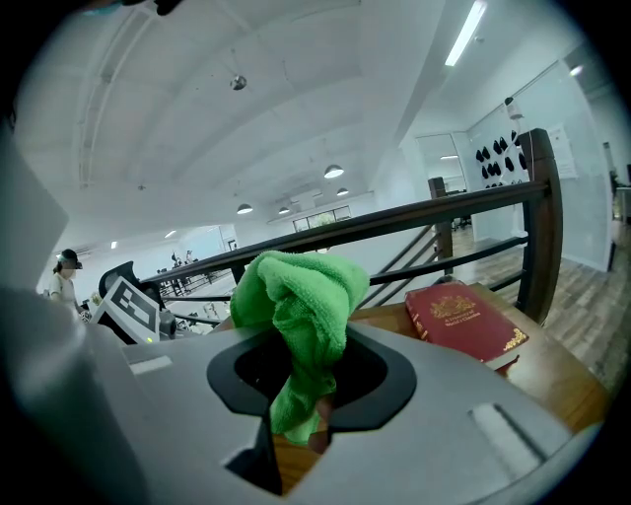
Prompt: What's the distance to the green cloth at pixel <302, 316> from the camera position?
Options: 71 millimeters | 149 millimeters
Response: 71 millimeters

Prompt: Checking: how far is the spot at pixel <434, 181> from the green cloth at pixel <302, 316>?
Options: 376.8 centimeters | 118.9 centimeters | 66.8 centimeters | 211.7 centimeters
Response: 211.7 centimeters

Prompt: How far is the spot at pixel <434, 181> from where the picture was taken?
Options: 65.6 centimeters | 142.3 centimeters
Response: 142.3 centimeters

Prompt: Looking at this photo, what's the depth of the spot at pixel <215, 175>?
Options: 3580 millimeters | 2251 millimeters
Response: 3580 millimeters

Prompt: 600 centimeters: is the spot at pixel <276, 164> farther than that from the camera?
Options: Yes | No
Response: No

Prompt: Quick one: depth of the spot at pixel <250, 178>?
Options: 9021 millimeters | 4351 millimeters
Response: 4351 millimeters

